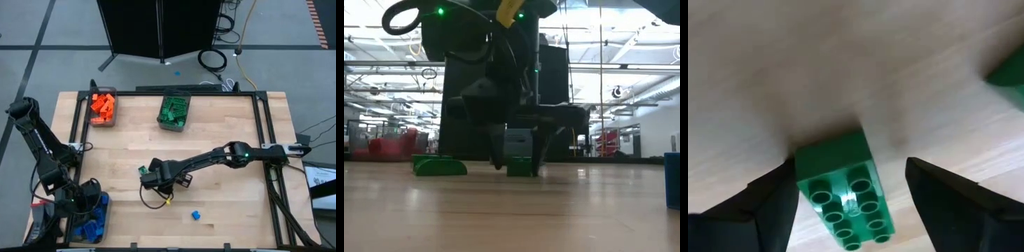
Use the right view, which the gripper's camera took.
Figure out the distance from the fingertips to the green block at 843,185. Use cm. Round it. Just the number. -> 2
